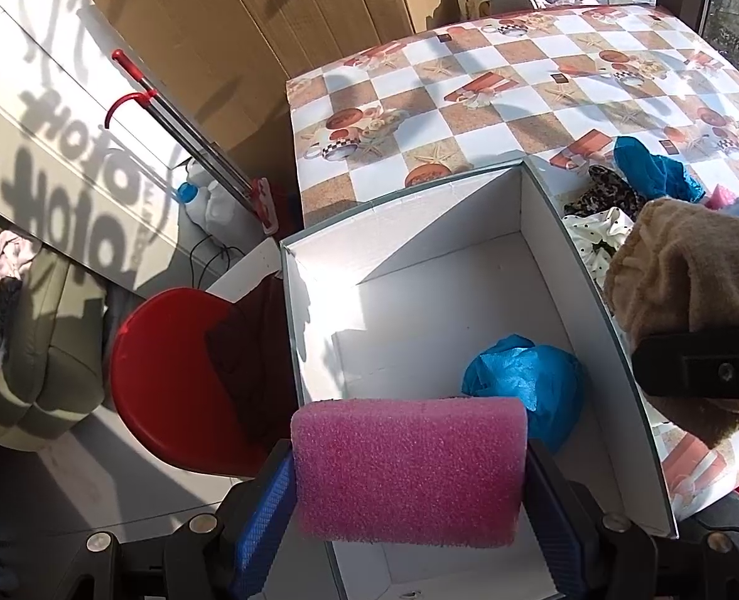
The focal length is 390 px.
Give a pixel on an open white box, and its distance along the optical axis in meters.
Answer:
[418,257], 0.361 meters

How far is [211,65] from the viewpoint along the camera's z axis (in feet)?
2.429

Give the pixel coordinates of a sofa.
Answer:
(10,359)

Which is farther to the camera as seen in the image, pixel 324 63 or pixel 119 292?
pixel 119 292

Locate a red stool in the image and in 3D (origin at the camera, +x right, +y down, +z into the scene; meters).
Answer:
[166, 377], at (-0.320, 0.110, 0.535)

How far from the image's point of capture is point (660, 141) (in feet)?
1.129

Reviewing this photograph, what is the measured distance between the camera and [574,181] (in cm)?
35.6

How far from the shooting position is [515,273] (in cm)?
33.4

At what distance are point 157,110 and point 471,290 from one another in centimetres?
74.6

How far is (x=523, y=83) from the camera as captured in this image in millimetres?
438

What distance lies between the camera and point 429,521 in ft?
0.315

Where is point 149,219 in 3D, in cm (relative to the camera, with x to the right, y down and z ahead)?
(-60.2, -23.3, 92.0)

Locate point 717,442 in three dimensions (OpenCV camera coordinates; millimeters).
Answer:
(111, 42, 79)

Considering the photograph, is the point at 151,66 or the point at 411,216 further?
the point at 151,66

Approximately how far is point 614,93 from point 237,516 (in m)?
0.585

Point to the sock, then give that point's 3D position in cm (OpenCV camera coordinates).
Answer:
[694,278], at (8.5, -0.9, 7.6)

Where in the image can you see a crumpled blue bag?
(523, 383)

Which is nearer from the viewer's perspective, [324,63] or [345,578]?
[345,578]

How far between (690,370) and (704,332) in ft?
0.037

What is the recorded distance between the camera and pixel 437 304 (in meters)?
0.346

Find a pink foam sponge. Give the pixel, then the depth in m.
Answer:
[409,470], 0.099 m

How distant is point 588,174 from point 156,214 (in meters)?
1.035

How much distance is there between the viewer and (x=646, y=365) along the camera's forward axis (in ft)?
0.307
